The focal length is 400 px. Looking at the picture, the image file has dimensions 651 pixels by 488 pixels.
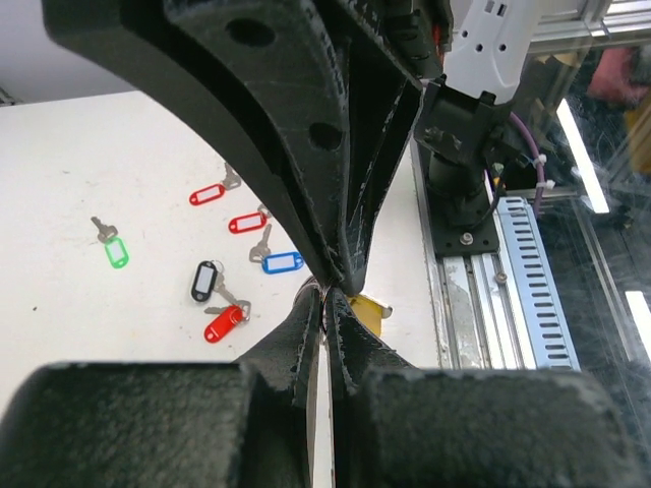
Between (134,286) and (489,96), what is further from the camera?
(134,286)

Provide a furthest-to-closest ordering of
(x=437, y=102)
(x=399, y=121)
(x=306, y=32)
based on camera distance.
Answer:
(x=437, y=102)
(x=399, y=121)
(x=306, y=32)

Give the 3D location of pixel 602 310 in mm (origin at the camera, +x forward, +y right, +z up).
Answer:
(392, 275, -62)

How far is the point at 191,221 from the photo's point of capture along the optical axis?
1.666 ft

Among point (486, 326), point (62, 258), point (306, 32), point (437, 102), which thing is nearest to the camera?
point (306, 32)

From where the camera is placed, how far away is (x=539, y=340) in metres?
0.386

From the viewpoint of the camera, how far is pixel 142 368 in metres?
0.034

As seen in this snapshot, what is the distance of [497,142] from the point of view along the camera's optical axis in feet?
1.191

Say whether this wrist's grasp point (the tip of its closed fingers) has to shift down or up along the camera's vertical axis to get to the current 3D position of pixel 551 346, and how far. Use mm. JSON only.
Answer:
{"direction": "down", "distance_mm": 77}

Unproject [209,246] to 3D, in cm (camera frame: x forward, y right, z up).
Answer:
(48.6, -14.3, 0.2)

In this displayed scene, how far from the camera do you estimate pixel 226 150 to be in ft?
0.354

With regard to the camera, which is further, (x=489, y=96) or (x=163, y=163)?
(x=163, y=163)

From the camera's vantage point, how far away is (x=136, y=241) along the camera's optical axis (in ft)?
1.653

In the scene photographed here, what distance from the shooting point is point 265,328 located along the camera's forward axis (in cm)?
42.6

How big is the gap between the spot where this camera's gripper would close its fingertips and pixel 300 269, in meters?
0.306

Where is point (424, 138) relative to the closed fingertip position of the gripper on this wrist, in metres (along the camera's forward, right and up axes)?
(0.234, 0.095, 0.123)

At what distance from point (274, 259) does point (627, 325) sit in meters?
0.366

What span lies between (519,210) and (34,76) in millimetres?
823

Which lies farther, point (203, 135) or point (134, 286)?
point (134, 286)

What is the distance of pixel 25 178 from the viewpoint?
1.928 feet

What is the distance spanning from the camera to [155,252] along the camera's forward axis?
492mm

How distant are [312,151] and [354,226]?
0.045 metres

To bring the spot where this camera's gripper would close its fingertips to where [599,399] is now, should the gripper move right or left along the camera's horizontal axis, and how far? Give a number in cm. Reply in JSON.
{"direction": "right", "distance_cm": 2.3}

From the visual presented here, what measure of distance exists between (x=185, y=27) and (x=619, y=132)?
59.3 cm

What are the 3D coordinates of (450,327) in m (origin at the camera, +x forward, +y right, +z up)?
(0.403, 0.126, -0.081)

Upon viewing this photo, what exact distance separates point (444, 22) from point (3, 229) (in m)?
0.644

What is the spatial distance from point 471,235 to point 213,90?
398 mm
